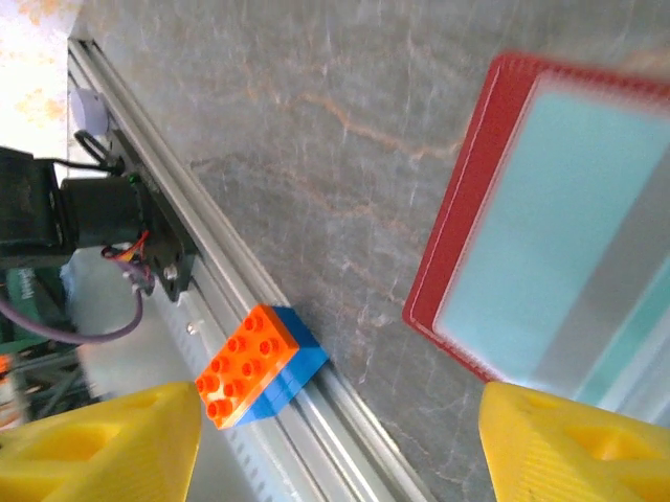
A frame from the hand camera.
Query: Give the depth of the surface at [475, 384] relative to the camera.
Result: 15.7 cm.
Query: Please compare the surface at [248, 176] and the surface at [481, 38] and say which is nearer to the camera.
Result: The surface at [481, 38].
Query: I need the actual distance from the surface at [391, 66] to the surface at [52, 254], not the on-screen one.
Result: 29.6 cm.
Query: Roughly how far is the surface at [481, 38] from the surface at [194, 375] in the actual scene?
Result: 34.9 cm.
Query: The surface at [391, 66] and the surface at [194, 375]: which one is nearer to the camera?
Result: The surface at [391, 66].
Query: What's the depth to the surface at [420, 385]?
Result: 17.8 cm.
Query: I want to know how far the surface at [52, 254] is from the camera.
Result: 31.4 cm.
